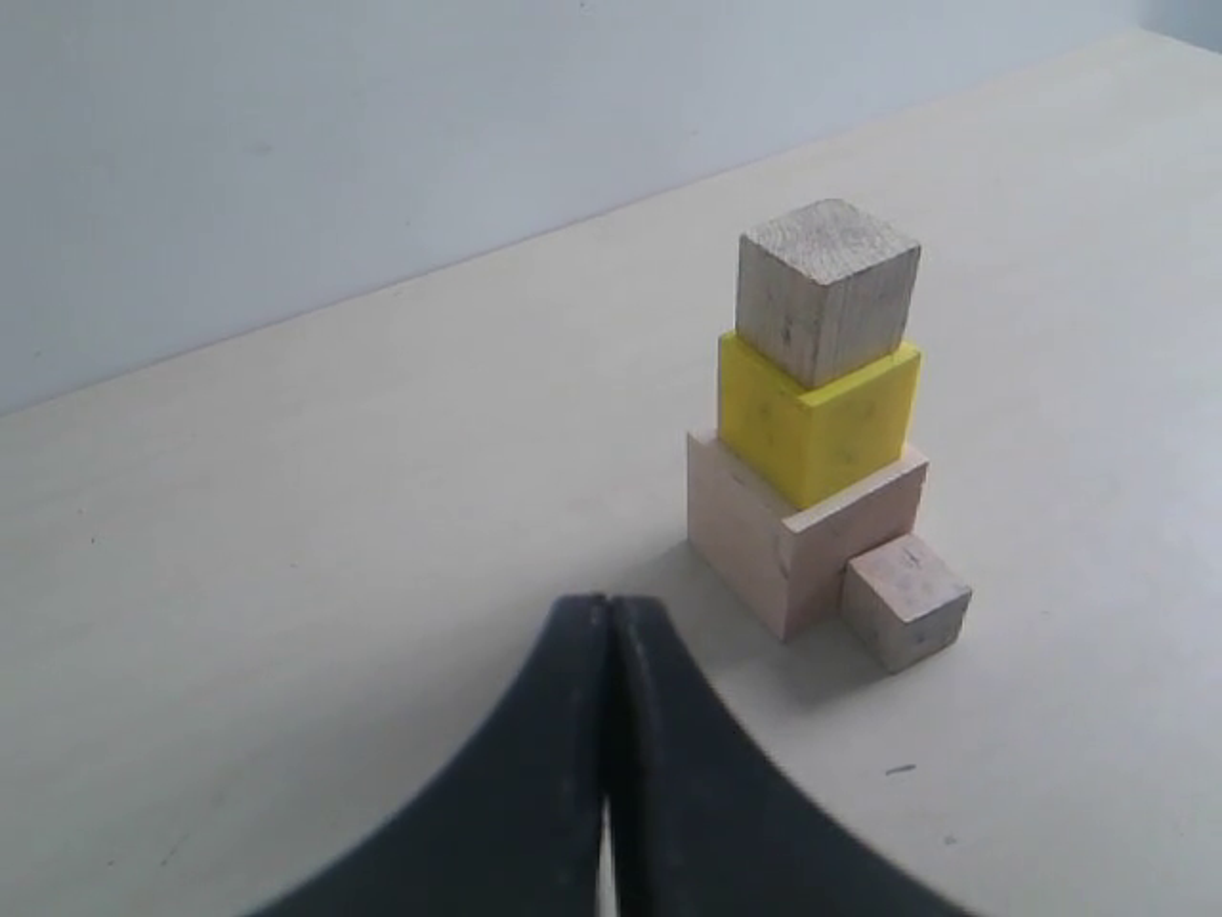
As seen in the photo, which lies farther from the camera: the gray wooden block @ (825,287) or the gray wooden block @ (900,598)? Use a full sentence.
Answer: Of the pair the gray wooden block @ (825,287) and the gray wooden block @ (900,598), the one farther out is the gray wooden block @ (900,598).
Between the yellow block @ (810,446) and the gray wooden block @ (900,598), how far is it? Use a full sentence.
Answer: The yellow block @ (810,446) lies at a distance from the gray wooden block @ (900,598) of about 8.8 cm.
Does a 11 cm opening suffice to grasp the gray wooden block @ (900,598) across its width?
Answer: Yes.
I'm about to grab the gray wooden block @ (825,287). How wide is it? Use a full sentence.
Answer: To fit around the gray wooden block @ (825,287), the fingers should spread 6.1 cm.
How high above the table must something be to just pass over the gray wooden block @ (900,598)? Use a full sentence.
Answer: The top of the gray wooden block @ (900,598) is 3.5 cm above the table.
